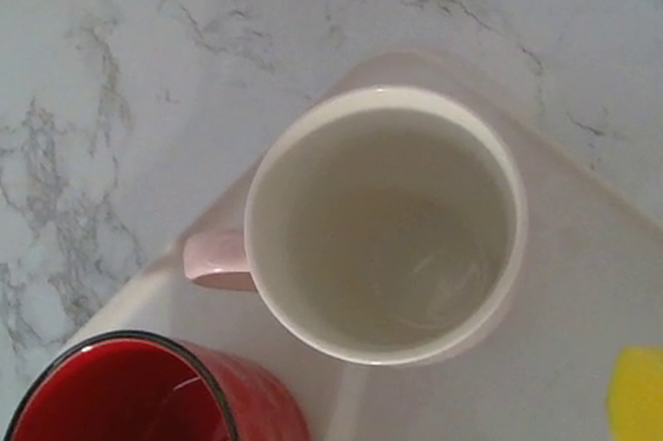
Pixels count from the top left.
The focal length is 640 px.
### Is there a pink cup in this image?
yes

### What's the camera depth reading for the red cup at (150,432)? I need it in centimetres. Leave out the unit. If it isn't there, say not visible.
27.4

